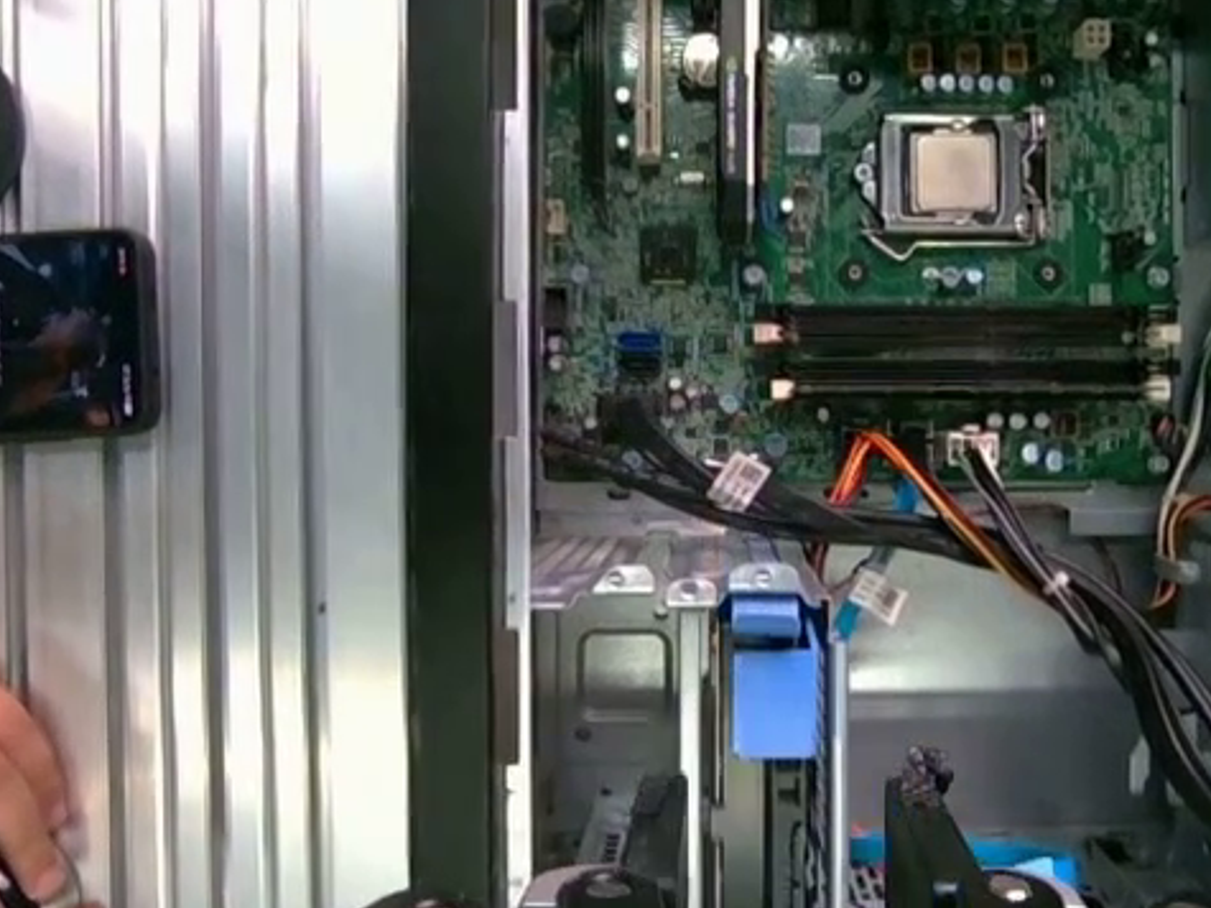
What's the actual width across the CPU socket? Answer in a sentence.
For the CPU socket, the width is 6.6 cm.
